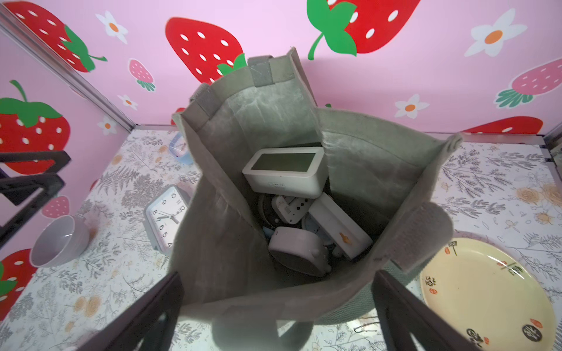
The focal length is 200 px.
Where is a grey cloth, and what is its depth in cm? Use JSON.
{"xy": [385, 160], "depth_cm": 17.6}
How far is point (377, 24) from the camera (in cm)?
32.3
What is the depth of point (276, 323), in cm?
10.0
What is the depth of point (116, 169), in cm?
64.6
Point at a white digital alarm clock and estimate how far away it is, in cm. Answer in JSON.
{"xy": [285, 171], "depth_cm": 30.3}
